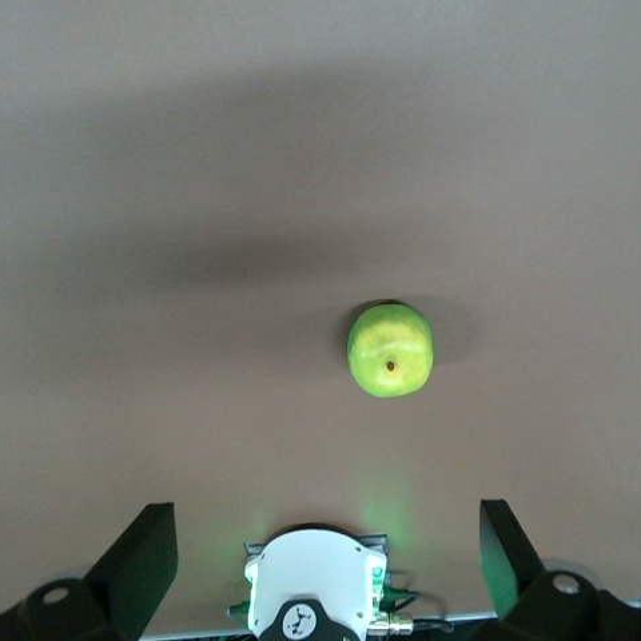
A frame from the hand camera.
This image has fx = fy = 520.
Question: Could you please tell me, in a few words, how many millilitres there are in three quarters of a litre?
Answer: 750 millilitres

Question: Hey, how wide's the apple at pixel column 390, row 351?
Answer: ~7.4 cm.

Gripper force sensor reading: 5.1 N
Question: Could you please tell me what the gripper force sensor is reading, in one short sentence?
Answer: The gripper force sensor is reading 5.1 N.

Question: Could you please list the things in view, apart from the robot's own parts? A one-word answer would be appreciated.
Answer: Apple

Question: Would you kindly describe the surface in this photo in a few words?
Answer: A plain, greyish-brown flat surface

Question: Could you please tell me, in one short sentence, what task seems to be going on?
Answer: The gripper seems to be getting ready to pick up a piece of fruit.

